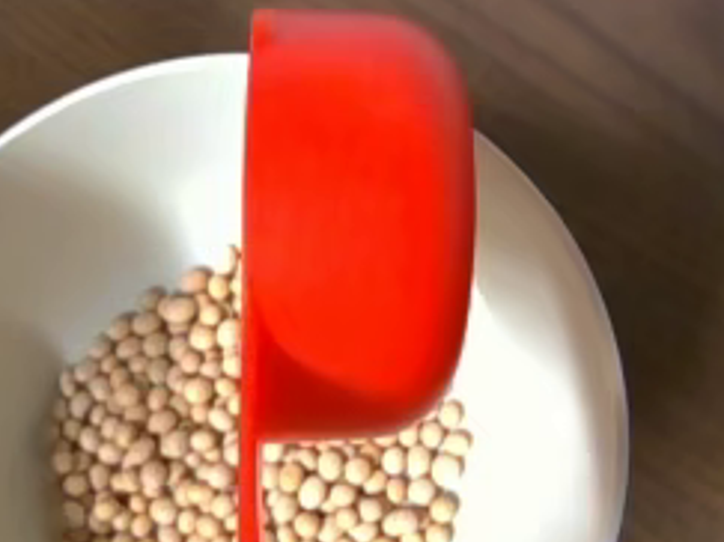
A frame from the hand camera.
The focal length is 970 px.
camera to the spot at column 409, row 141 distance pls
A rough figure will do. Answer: about 11 centimetres
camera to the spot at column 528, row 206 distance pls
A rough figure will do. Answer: about 20 centimetres
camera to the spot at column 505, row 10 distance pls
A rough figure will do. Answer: about 34 centimetres
